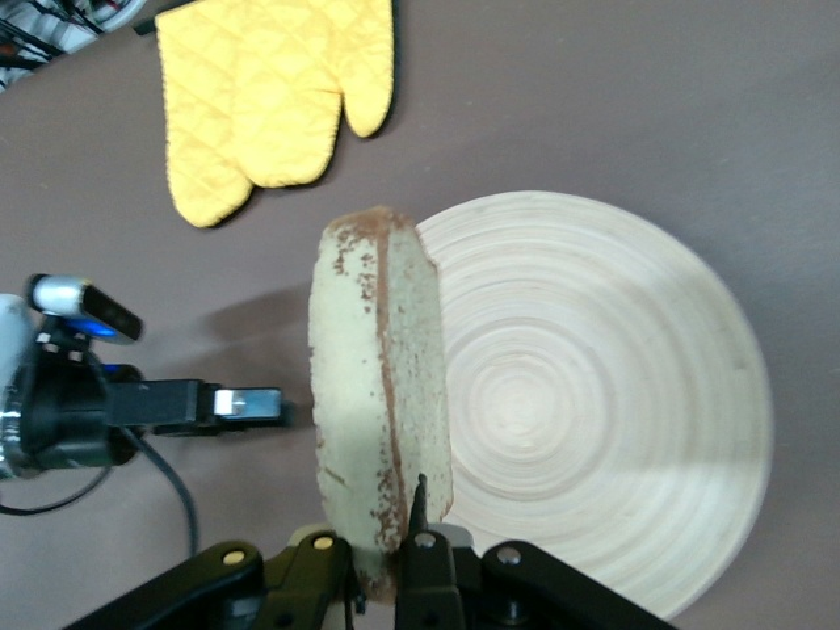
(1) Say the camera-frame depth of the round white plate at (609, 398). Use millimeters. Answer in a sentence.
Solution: I'd say 352 millimetres.
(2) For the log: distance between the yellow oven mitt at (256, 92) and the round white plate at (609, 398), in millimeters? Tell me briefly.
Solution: 402 millimetres
